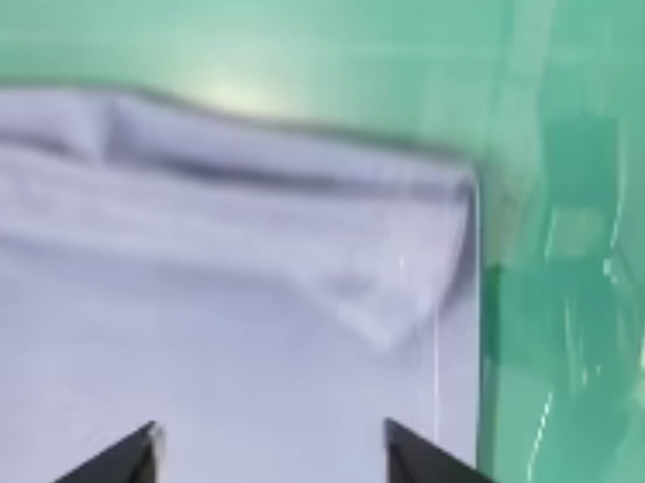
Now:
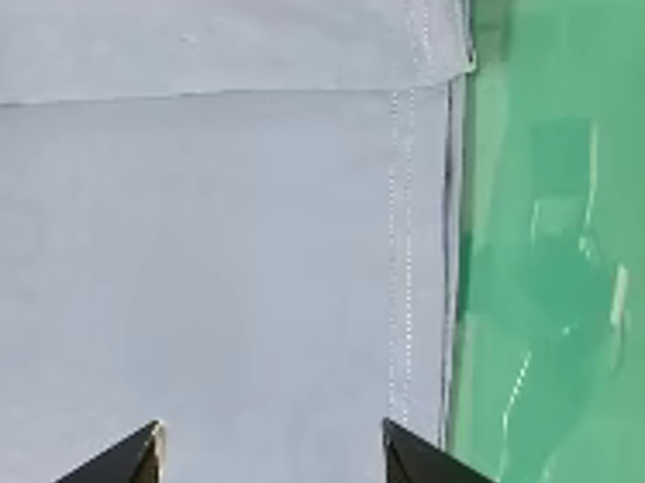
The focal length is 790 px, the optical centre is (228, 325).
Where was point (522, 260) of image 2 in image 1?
out of view
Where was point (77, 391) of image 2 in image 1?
out of view
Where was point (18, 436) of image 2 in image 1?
out of view
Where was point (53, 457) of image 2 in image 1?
out of view
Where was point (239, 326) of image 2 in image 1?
out of view
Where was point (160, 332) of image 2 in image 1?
out of view
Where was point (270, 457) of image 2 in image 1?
out of view
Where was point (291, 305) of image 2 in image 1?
out of view
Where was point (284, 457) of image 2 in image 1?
out of view
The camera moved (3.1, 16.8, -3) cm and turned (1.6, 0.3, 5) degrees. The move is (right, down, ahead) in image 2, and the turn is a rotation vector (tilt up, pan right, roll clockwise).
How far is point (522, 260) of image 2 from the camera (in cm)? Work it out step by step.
In image 1: out of view, so can't triangulate
Depth by eye ≈ 29.3 cm
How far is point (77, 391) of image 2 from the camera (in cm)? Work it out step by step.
In image 1: out of view, so can't triangulate
Depth by eye ≈ 36.7 cm
